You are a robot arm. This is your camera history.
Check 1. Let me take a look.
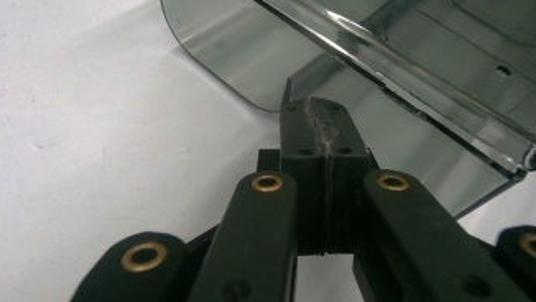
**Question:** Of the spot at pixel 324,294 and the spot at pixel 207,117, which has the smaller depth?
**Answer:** spot at pixel 324,294

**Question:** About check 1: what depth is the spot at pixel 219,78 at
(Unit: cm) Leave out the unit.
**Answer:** 13.8

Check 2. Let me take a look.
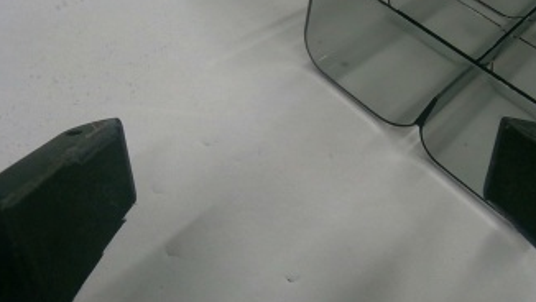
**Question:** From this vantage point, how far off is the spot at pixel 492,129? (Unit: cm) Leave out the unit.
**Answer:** 14.5

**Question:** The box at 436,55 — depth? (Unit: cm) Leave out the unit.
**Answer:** 16.8

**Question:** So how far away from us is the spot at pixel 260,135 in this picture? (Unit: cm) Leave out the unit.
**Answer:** 13.5

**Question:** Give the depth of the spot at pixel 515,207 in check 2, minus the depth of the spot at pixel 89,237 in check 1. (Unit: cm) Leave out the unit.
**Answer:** -3.8

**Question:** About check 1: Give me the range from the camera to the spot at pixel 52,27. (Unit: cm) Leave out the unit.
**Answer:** 14.3

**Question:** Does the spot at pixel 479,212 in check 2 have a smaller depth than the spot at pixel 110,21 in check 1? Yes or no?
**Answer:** yes

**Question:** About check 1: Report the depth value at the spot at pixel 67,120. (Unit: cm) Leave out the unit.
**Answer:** 12.2

